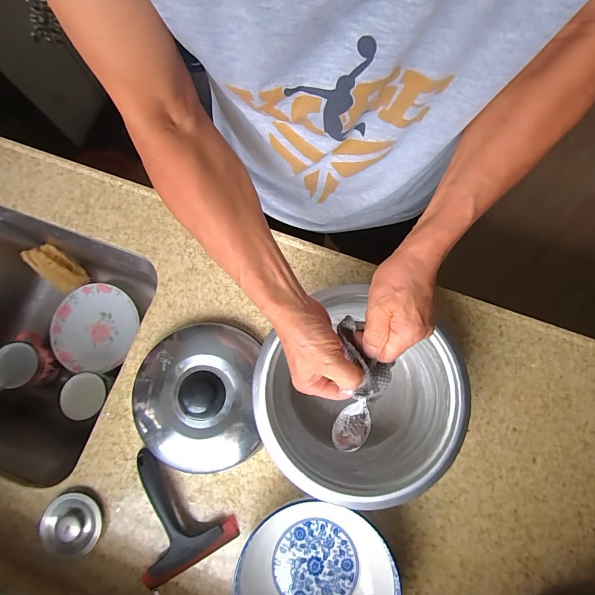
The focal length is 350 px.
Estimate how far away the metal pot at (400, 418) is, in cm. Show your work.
Edge pixels: (361, 284), (361, 511)
Real span ≈ 30.9 cm
Apparent span = 511 − 284 = 227 px
Depth = focal length × real span / apparent span = 350 × 30.9 / 227 = 47.6 cm
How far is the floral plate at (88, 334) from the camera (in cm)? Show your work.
Edge pixels: (49, 327), (139, 327)
Real span ≈ 19.4 cm
Apparent span = 139 − 49 = 90 px
Depth = focal length × real span / apparent span = 350 × 19.4 / 90 = 75.4 cm
